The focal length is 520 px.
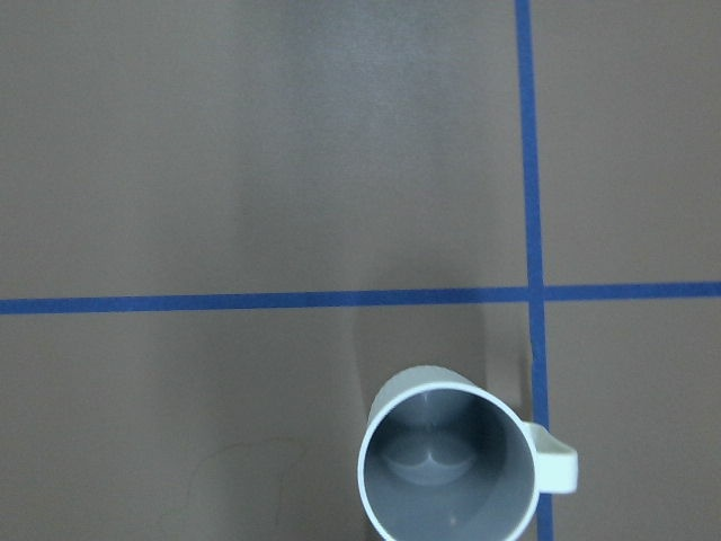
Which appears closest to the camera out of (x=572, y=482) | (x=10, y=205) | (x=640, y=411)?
(x=572, y=482)

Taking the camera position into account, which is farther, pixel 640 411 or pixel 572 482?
pixel 640 411

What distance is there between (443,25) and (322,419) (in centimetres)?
27.5

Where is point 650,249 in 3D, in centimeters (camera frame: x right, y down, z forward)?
(18.7, -1.2, 33.7)

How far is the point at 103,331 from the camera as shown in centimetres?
34.9

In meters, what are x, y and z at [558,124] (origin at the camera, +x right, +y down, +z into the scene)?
(0.130, -0.095, 0.345)

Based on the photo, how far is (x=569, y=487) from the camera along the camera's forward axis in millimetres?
250

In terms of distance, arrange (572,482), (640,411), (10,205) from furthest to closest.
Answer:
(10,205) → (640,411) → (572,482)

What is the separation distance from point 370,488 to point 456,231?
16.8 centimetres

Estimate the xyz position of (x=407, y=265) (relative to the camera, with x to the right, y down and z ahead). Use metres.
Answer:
(0.030, -0.002, 0.343)

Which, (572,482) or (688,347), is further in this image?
(688,347)

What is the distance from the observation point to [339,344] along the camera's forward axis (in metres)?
0.34

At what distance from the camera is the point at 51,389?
1.140 ft

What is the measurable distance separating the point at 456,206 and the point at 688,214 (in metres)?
0.15

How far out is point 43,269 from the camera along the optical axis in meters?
0.35

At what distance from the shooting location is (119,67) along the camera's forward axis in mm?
360

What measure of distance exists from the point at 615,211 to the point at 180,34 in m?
0.32

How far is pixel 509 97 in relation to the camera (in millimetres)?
347

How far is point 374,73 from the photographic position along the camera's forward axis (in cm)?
35.2

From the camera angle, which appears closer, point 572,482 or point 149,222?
point 572,482

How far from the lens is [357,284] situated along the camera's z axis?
343mm

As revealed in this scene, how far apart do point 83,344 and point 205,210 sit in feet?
0.40

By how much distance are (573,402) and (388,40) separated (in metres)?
0.27
